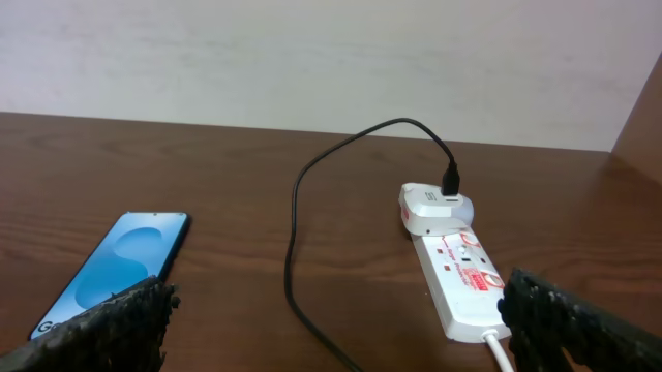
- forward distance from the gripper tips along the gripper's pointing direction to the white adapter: 0.219 m
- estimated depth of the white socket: 0.301 m
